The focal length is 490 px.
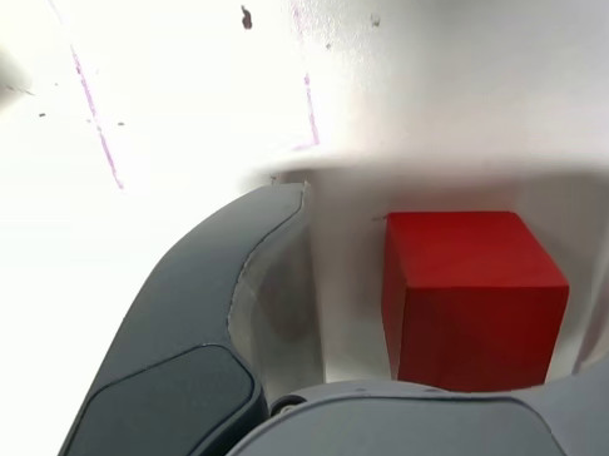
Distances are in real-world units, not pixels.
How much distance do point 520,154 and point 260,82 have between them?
3.04 inches

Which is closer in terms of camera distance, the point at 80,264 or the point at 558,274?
the point at 558,274

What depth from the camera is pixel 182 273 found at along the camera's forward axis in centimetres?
9.1

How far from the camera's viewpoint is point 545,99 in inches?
5.23

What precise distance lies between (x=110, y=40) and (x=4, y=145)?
0.049 meters

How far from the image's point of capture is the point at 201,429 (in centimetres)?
6.4

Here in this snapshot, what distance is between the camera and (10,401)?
20.0 centimetres

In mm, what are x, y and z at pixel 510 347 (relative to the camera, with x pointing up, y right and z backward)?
(-29, 51, -119)

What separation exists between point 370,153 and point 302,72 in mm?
30

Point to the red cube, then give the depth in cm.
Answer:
(474, 296), 11.4 cm

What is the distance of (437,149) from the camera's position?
0.463ft

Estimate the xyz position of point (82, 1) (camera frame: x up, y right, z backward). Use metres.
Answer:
(0.058, -0.057, -0.126)

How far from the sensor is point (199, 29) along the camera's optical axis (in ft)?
0.421

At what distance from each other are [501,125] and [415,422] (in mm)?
104

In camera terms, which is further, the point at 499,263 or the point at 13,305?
the point at 13,305

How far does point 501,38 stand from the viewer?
0.413 feet

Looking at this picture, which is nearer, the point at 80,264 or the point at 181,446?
the point at 181,446

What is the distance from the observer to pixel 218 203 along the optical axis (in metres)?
0.152
